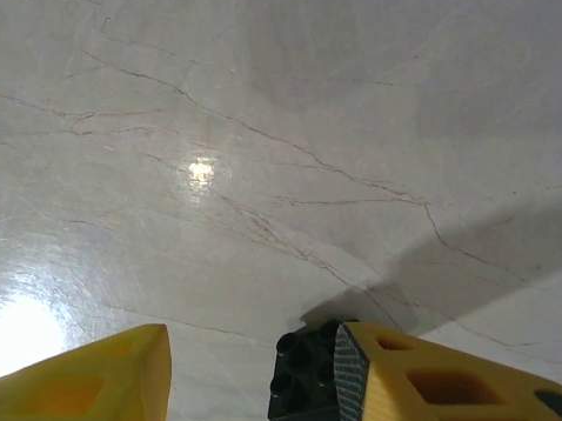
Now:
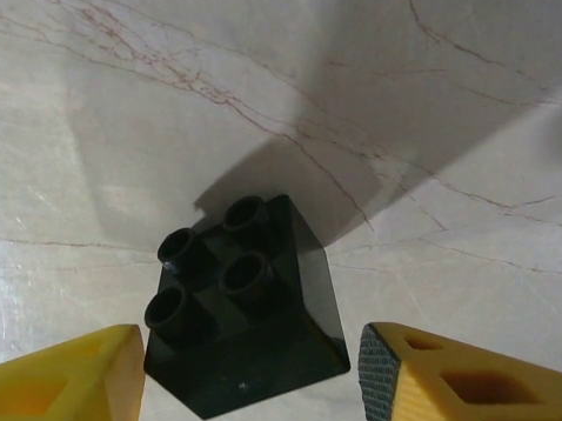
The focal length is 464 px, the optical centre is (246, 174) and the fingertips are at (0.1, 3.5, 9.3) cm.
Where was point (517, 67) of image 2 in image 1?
[504, 267]
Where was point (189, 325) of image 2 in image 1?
[295, 398]
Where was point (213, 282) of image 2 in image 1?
[309, 372]
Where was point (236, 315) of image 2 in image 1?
[322, 396]
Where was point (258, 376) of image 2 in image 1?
out of view
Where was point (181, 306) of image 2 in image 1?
[292, 386]
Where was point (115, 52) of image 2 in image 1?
[267, 238]
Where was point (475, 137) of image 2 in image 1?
[480, 301]
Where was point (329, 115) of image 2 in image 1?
[386, 280]
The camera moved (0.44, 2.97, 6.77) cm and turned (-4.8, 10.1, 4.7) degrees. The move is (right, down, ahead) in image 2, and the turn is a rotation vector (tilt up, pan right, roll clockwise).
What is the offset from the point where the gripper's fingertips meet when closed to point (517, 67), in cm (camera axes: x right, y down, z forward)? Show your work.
In image 1: (504, 267)
Lens distortion: small
Without the rotation = (504, 267) rotated by (4.8, -10.1, -4.7) degrees = (408, 205)
Shift in y = 205 - 67 = 138 px
Pixels from centre = 205 - 174 = 31 px
Depth = (focal length * move down - pixels from centre * move ahead) / shift = (464 * 2.97 - 31 * 6.77) / 138 = (1378.08 - 209.87) / 138 = 1168.21 / 138 = 8.5 cm
Right of the camera = (x - centre x) * depth / focal length = (517 - 246) * 8.5 / 464 = 5.0 cm
Down from the camera = (y - centre y) * depth / focal length = (67 - 174) * 8.5 / 464 = -2.0 cm
Offset = (right, down, depth) - fingertips = (5.0, -2.0, 8.5) - (0.1, 3.5, 9.3) = (4.9, -5.5, -0.8) cm
Is that point where the fingertips would close? no
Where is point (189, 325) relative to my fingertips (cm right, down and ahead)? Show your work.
In image 1: (295, 398)
Lens distortion: small
Without the rotation = (295, 398) rotated by (4.8, -10.1, -4.7) degrees = (229, 349)
Shift in x = 229 - 189 = 40 px
Pixels from centre = 229 - 246 = -17 px
Depth = (focal length * move right - pixels from centre * move ahead) / shift = (464 * 0.44 - (-17) * 6.77) / 40 = (204.16 - (-115.09)) / 40 = 319.25 / 40 = 8.0 cm
Right of the camera = (x - centre x) * depth / focal length = (189 - 246) * 8.0 / 464 = -1.0 cm
Down from the camera = (y - centre y) * depth / focal length = (325 - 174) * 8.0 / 464 = 2.6 cm
Offset = (right, down, depth) - fingertips = (-1.0, 2.6, 8.0) - (0.1, 3.5, 9.3) = (-1.1, -0.9, -1.3) cm
Is that point where the fingertips would close? maybe
